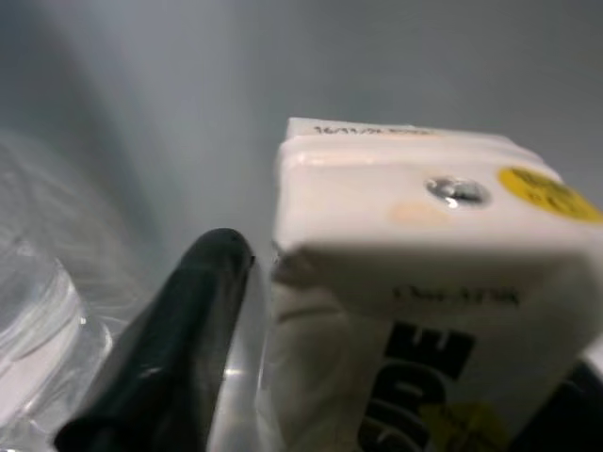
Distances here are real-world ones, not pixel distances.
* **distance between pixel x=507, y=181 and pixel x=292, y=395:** 53 millimeters
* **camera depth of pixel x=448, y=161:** 67 millimeters
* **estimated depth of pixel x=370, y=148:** 69 millimeters
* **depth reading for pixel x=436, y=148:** 70 millimeters
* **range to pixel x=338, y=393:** 65 millimeters
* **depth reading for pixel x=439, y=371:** 61 millimeters
